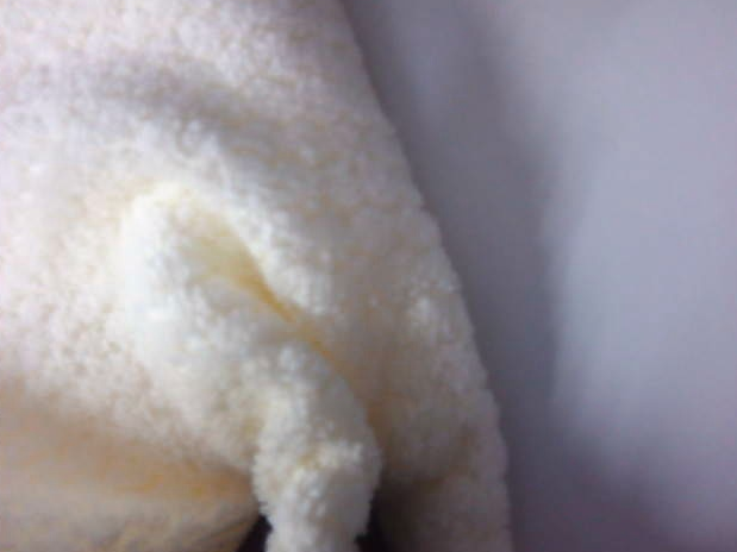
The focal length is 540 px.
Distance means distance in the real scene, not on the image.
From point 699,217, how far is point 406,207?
4.8 centimetres

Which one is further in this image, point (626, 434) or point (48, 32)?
point (48, 32)

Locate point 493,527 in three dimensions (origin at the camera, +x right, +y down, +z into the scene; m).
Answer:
(0.021, 0.042, 0.090)

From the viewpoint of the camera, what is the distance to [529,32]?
98 millimetres

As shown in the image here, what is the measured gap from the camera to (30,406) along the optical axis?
110 mm

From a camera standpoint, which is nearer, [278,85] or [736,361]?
[736,361]

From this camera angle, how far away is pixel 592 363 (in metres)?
0.09

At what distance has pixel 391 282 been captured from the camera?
0.10 m

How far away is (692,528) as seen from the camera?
8.2 centimetres

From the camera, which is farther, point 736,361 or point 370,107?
point 370,107

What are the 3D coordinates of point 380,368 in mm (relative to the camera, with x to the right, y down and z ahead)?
(2, 16, 94)

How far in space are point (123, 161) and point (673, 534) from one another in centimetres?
11.4

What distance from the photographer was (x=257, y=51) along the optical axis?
10.7 centimetres

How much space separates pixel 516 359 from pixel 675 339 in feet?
0.08

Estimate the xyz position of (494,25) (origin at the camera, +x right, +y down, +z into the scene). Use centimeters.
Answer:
(2.3, -4.7, 10.0)

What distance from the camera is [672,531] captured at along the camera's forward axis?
3.26 inches

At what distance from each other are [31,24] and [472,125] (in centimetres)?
9.7

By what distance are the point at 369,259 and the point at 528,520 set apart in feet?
0.17

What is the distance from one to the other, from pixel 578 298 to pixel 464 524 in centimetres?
4.2

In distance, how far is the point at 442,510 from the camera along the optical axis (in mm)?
91

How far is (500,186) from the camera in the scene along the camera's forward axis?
0.10 metres
